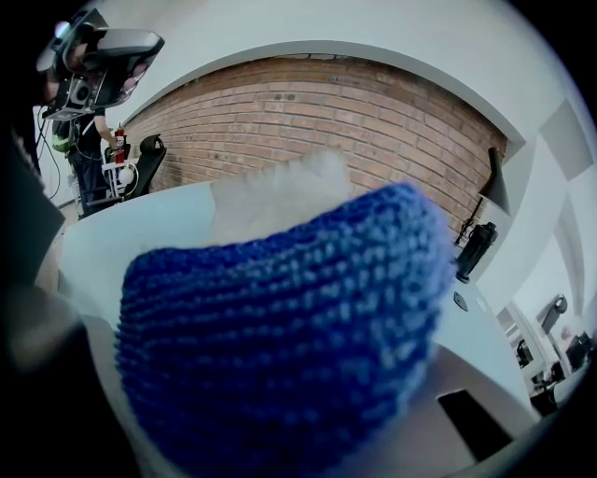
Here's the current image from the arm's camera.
| true distance the spot at 241,158 to the spot at 377,187 | 73.3 centimeters |
| camera-to-spot at 420,175 distance | 45.4 centimeters |
| the spot at 313,124 depth | 52.4 centimeters |
| viewer distance to the spot at 359,175 | 55.1 centimeters |
| the spot at 381,180 z distance from camera | 52.5 centimeters |
